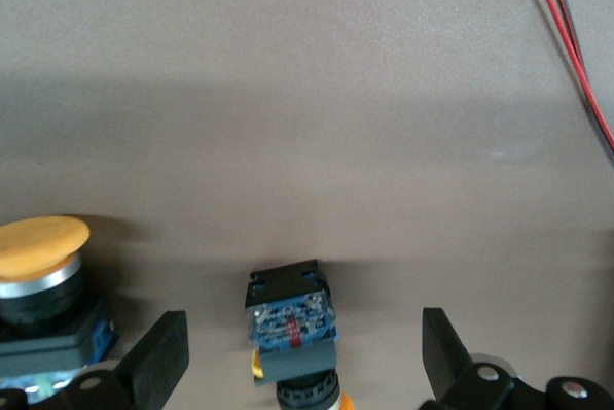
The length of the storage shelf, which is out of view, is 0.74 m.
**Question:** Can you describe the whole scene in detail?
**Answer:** A plain greyish surface fills most of the view, with two push-button switch units near the bottom, one at the left edge and one near the middle. The left one shows a domed yellow-orange cap with a silver ring, while the middle one shows its black and blue housing. Black gripper parts reach in from the bottom, and red and dark wires hang in at the top right.

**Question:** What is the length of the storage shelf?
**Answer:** 0.74 m

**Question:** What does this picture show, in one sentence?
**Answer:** It shows a black gripper over a plain greyish surface with two push-button switch units and some wires at the corner.

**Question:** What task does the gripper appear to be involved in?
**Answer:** Probably picking up a push-button switch

**Question:** how much do we shift the wrist sideways to center the fingers on the yellow-capped button near (293, 337)
I need it in centimeters. Reply in plain English.
**Answer:** For the yellow-capped button near (293, 337): 0.6 cm to the left.

